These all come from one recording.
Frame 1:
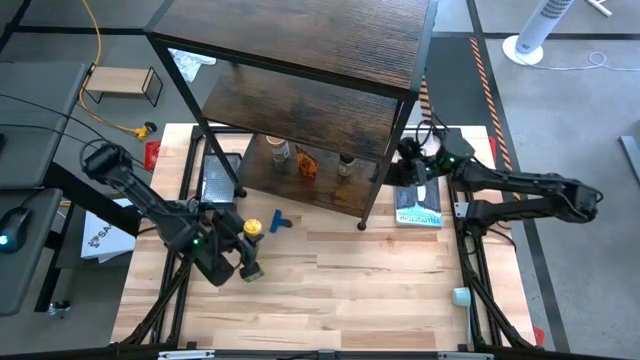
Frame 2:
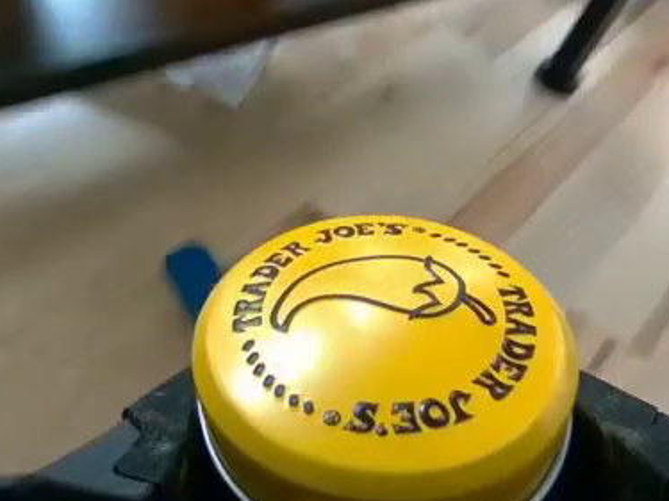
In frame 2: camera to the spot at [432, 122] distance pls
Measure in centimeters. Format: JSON {"estimate_cm": 34.3}
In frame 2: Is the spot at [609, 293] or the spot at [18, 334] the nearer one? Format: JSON {"estimate": "spot at [18, 334]"}
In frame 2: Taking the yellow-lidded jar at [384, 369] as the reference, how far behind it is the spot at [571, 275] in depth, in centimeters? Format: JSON {"estimate_cm": 23.3}
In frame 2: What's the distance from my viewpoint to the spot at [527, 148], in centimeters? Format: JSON {"estimate_cm": 34.6}
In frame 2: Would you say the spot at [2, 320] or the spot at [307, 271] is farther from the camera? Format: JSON {"estimate": "spot at [2, 320]"}
